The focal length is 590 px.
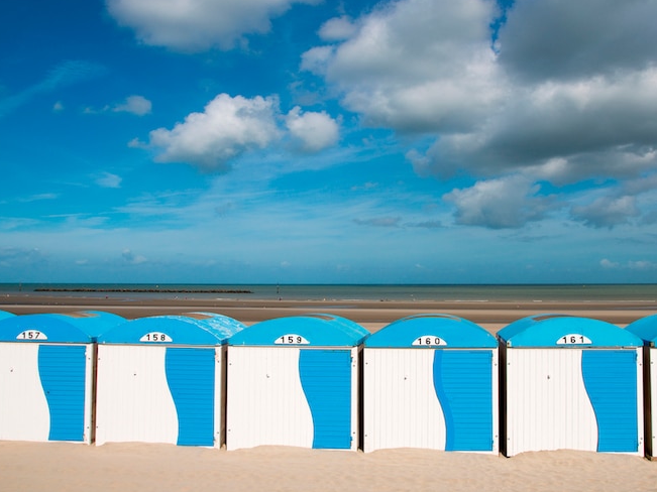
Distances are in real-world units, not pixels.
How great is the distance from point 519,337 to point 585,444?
1.62 meters

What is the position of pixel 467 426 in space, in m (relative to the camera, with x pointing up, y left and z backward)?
(-2.40, -1.85, -7.68)

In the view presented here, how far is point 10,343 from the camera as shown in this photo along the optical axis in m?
8.86

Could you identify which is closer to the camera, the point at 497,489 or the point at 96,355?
the point at 497,489

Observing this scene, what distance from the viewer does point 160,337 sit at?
847 centimetres

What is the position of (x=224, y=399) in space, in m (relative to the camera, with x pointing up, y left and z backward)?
(-2.13, 1.41, -8.37)

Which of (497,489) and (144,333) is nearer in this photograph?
(497,489)

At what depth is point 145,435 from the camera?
843 centimetres

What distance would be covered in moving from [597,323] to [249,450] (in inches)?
197

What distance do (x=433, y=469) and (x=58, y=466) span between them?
15.2ft

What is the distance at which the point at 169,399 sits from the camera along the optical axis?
837 centimetres

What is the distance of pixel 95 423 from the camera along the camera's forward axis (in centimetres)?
862

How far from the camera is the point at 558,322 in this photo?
25.6 feet

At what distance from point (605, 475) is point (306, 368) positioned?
3.96 metres

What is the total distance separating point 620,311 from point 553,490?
40817mm

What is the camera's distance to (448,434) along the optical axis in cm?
771

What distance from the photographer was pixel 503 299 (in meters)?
69.7

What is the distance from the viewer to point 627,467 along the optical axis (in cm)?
701

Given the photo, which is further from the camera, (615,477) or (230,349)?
(230,349)

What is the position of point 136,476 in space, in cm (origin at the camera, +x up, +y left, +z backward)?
(-270, 222, -721)

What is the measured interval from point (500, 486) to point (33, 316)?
273 inches
